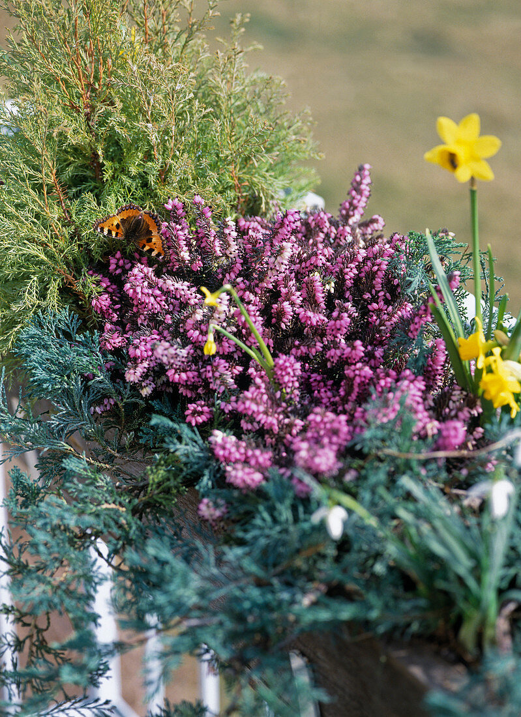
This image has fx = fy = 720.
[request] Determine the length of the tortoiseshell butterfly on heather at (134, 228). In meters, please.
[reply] 0.050 meters
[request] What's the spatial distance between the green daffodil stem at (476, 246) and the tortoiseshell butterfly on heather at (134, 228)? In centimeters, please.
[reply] 25.2 centimeters
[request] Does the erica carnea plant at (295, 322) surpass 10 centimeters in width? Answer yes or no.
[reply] yes
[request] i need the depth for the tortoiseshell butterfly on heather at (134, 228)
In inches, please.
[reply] 21.3 inches
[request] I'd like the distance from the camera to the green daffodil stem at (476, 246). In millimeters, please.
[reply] 431 millimeters
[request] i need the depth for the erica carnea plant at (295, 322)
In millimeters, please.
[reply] 512 millimeters
